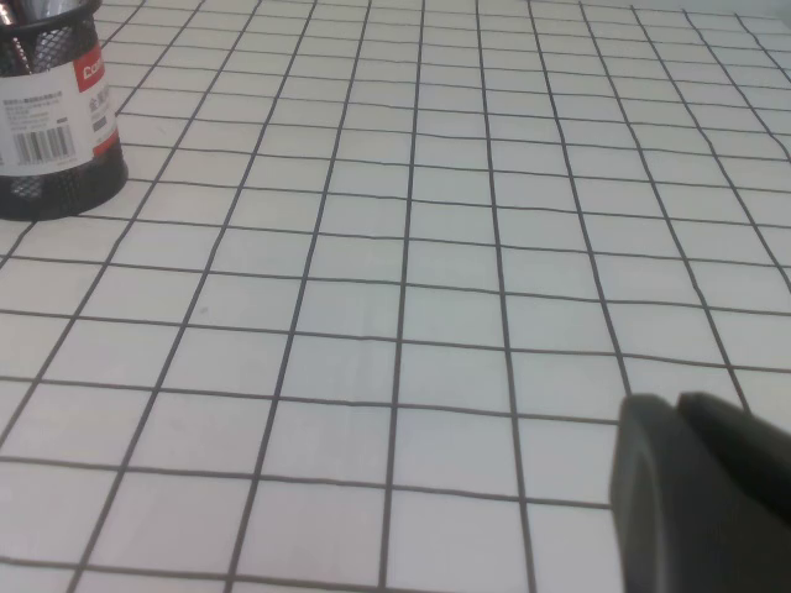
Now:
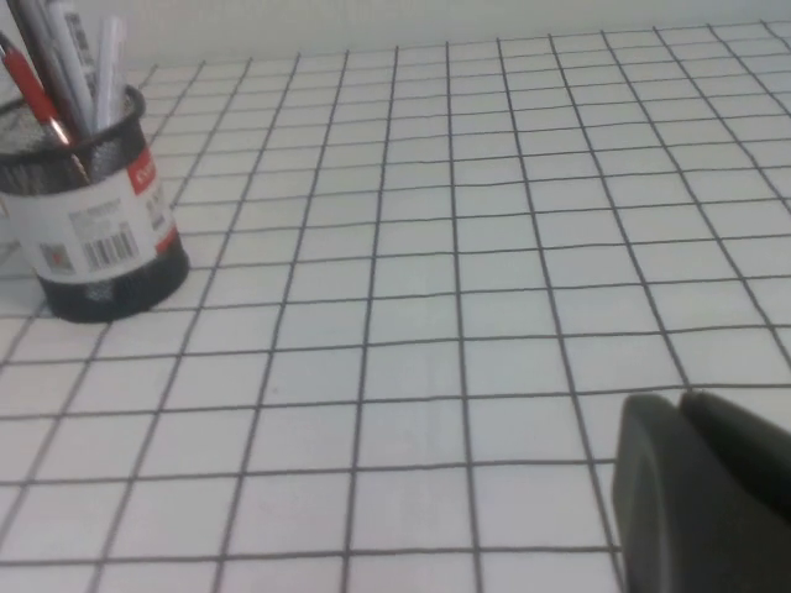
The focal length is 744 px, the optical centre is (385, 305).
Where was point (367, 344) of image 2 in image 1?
[307, 277]
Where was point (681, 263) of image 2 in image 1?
[629, 237]
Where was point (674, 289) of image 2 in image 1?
[618, 261]
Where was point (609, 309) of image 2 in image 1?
[553, 272]
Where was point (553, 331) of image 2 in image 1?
[496, 287]
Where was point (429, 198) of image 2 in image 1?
[388, 142]
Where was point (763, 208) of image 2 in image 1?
[714, 194]
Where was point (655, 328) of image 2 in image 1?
[595, 296]
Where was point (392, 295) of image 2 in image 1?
[339, 233]
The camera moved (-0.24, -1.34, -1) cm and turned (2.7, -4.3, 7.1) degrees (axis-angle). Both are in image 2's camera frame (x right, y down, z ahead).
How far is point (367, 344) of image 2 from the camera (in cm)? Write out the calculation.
Same point in image 1: (307, 277)
Lens distortion: small
Corrected for the turn = (307, 277) rotated by (-2.7, 4.3, -7.1) degrees = (362, 318)
Disparity in y = 318 - 344 = -26 px
Pixels from centre = 318 - 305 = 13 px
Depth = (focal length * move down - pixels from centre * move ahead) / disparity = (744 * (-1.34) - 13 * (-1)) / (-26) = (-996.96 - (-13)) / (-26) = -983.96 / (-26) = 37.8 cm
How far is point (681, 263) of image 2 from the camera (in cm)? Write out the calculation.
Same point in image 1: (629, 237)
Lens distortion: small
Corrected for the turn = (629, 237) rotated by (-2.7, 4.3, -7.1) degrees = (683, 237)
Disparity in y = 237 - 263 = -26 px
Pixels from centre = 237 - 305 = -68 px
Depth = (focal length * move down - pixels from centre * move ahead) / disparity = (744 * (-1.34) - (-68) * (-1)) / (-26) = (-996.96 - 68) / (-26) = -1064.96 / (-26) = 41.0 cm
